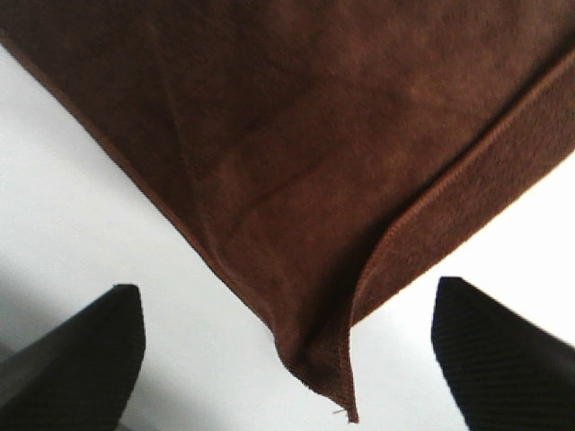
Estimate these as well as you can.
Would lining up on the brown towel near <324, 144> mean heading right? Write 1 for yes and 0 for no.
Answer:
1
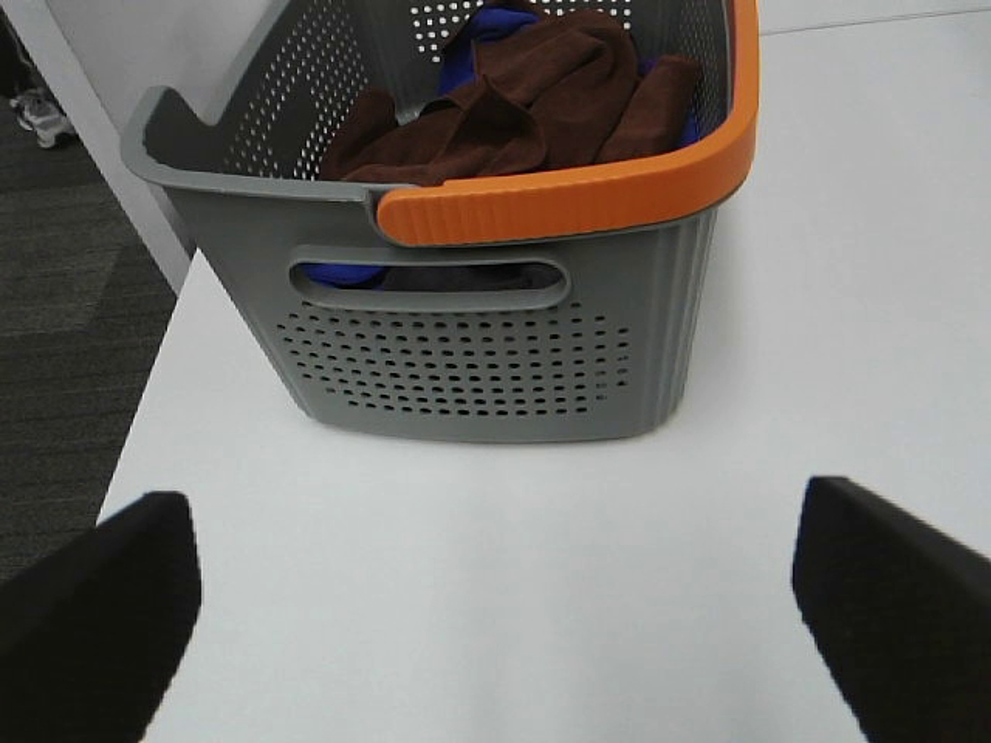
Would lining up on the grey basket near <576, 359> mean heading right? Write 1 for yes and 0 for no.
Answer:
1
